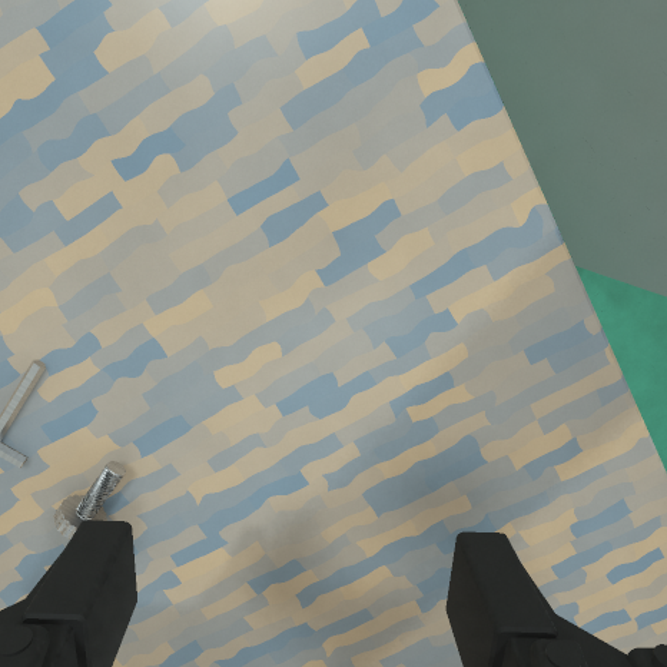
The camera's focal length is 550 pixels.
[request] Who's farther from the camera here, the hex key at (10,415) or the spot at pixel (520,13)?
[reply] The spot at pixel (520,13) sits farther back.
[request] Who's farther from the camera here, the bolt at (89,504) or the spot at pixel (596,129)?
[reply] The spot at pixel (596,129) sits farther back.
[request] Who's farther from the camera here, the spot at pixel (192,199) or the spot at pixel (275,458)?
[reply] The spot at pixel (275,458) sits farther back.
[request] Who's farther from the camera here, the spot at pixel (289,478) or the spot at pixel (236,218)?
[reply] The spot at pixel (289,478) sits farther back.
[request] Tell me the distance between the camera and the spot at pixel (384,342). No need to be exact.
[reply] I'd estimate 0.26 meters.
